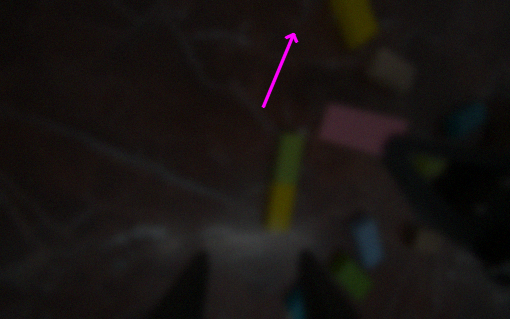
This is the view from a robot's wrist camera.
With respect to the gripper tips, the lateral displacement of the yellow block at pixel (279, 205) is 27 mm right.
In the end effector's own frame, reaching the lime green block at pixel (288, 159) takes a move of 36 mm right, 3 mm up and 106 mm forward.
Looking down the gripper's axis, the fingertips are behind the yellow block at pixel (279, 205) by 87 mm.
